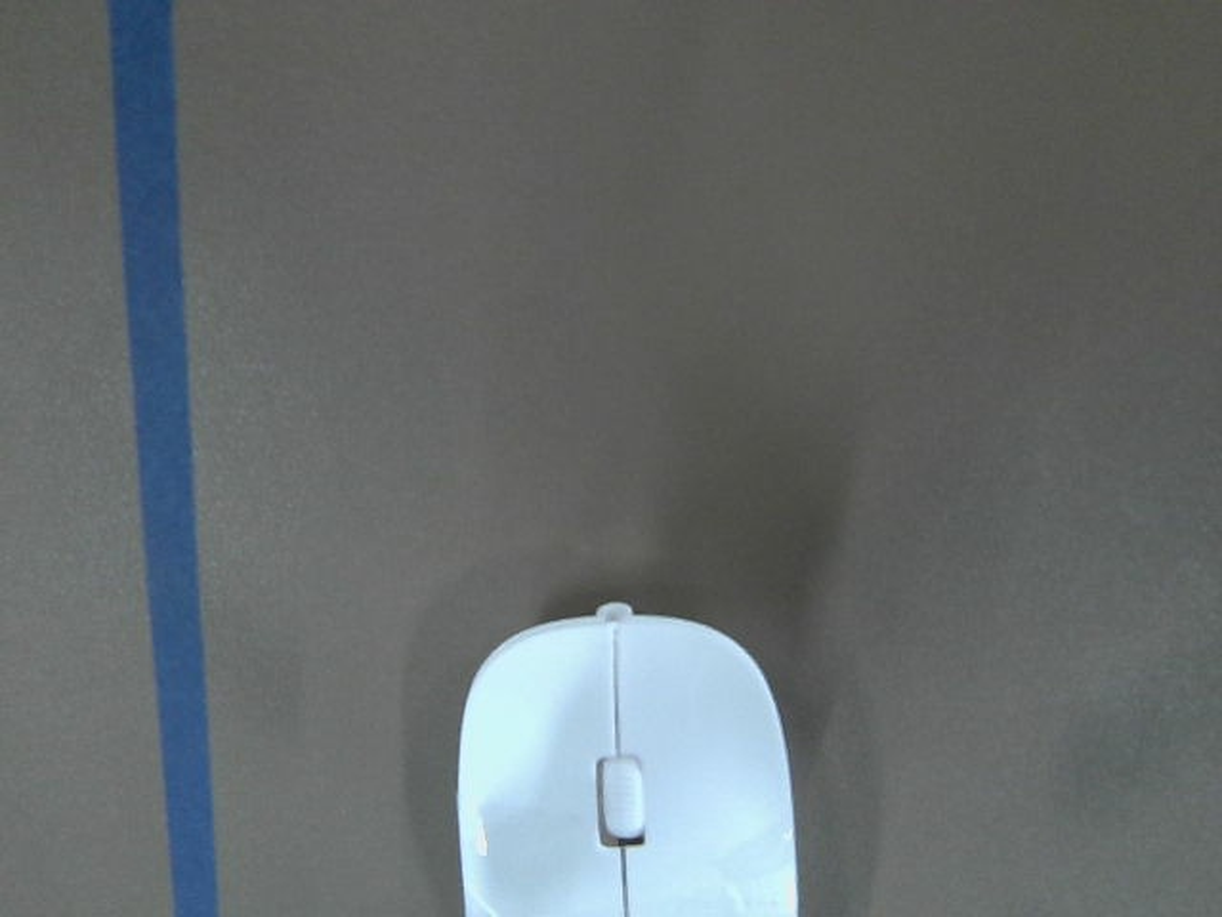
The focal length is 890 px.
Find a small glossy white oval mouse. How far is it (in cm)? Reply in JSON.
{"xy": [625, 763], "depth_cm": 14.4}
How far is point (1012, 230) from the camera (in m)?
0.140
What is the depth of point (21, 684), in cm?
18.3
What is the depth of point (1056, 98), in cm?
13.3
